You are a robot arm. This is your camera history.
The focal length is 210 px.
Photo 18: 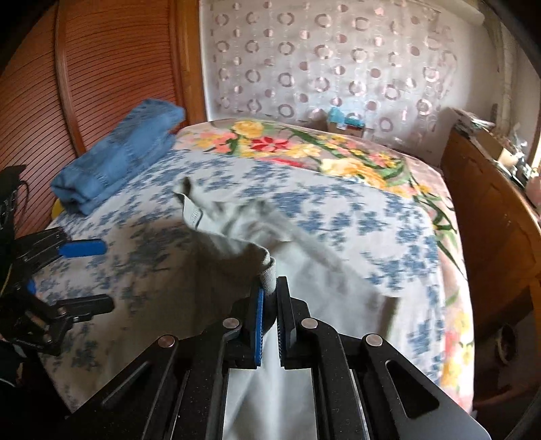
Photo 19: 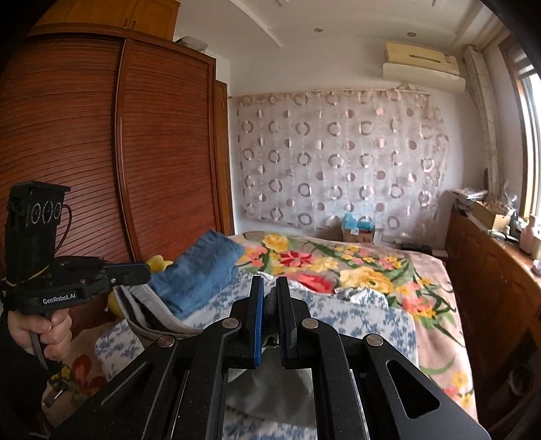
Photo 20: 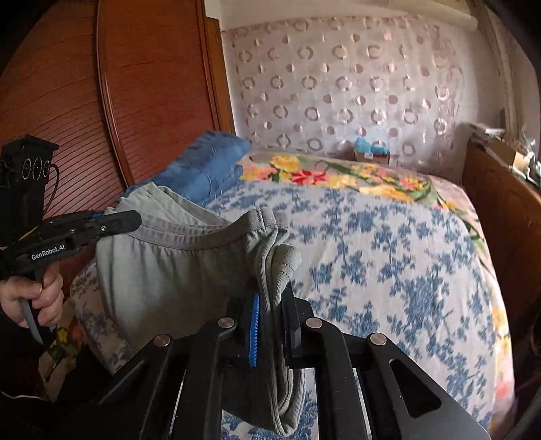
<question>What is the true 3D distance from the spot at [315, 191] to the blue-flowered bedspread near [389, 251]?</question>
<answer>approximately 22.0 cm</answer>
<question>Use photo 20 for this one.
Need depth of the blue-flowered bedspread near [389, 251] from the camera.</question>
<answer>approximately 27.9 cm</answer>
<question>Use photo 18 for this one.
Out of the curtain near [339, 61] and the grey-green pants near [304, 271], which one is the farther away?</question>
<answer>the curtain</answer>
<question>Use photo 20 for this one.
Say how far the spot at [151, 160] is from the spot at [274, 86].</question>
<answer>approximately 151.9 cm</answer>
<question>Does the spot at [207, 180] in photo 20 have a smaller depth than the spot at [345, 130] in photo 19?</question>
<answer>yes</answer>
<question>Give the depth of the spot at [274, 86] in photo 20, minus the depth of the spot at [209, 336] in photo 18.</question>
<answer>164.8 cm</answer>
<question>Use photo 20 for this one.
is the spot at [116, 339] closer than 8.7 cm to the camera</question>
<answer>no</answer>
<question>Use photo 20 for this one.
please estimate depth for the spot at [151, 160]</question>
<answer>approximately 84.3 cm</answer>
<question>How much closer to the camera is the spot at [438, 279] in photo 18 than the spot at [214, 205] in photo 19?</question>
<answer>124.0 cm</answer>
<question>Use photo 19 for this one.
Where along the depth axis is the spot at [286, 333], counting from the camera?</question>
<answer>approximately 7.7 cm</answer>
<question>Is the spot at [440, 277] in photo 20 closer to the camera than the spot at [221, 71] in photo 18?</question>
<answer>yes</answer>
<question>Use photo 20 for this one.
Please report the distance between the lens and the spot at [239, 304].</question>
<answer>approximately 8.9 cm</answer>
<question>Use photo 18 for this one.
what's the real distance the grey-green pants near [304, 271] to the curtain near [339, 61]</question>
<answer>approximately 189.0 cm</answer>
